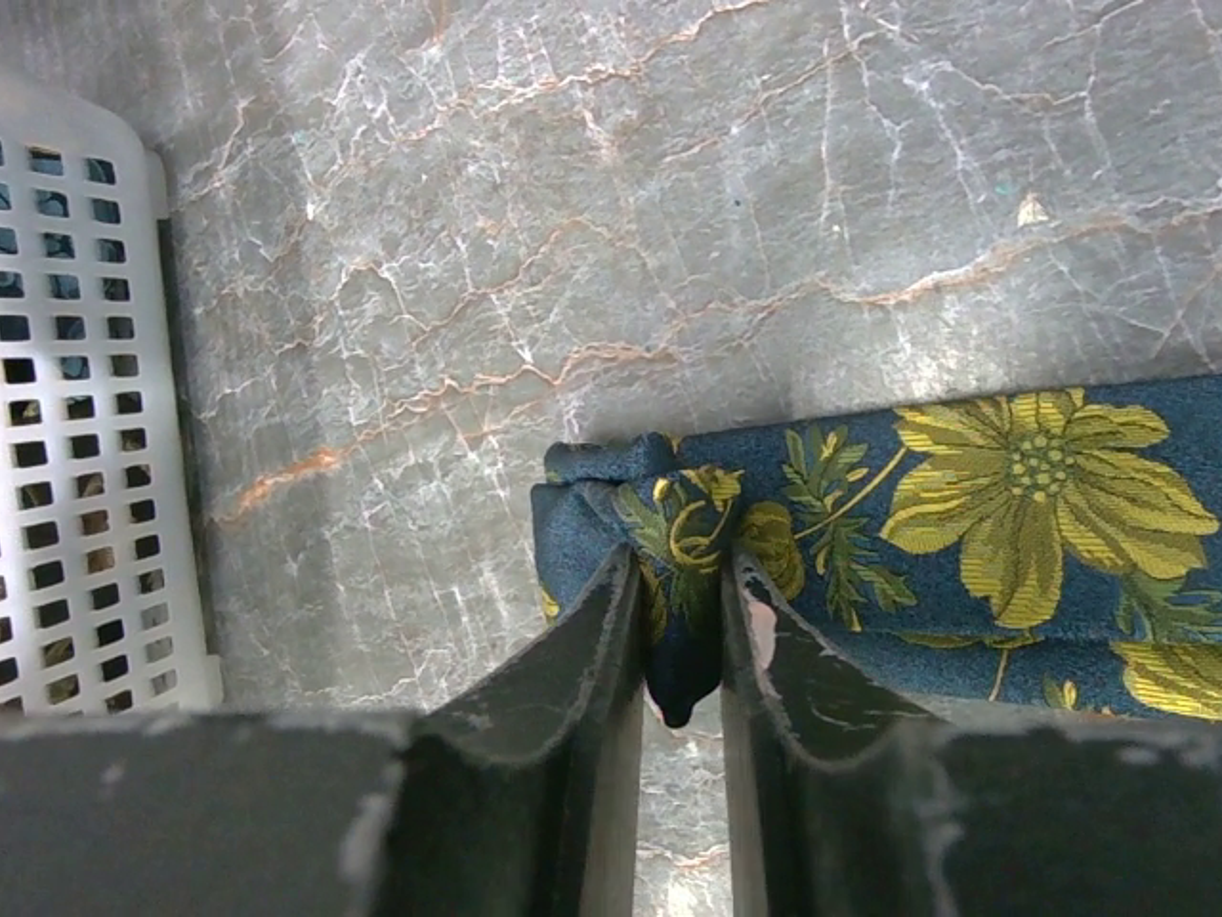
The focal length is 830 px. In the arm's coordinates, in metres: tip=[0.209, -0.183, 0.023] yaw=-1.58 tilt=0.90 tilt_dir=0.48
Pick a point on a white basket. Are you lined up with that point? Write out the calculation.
White basket: pixel (35, 606)
Where the gripper would land if it went straight down: (719, 548)
Offset right in the image ~ -0.168 m
Offset up in the image ~ -0.025 m
Image right, in the arm's axes = (cos(yaw), sin(yaw)) = (cos(-1.58), sin(-1.58)) = (-0.009, -1.000)
Image up, in the arm's axes = (-sin(yaw), cos(yaw)) = (1.000, -0.009)
Move = offset right * image right + offset up * image up = -0.168 * (-0.009, -1.000) + (-0.025) * (1.000, -0.009) = (-0.023, 0.168) m
New position = tip + move = (0.209, -0.183) + (-0.023, 0.168) = (0.186, -0.015) m
Distance to move = sqrt((-0.023)**2 + 0.168**2) = 0.170 m
Lined up (within 0.02 m)? 0.170 >= 0.02, so no
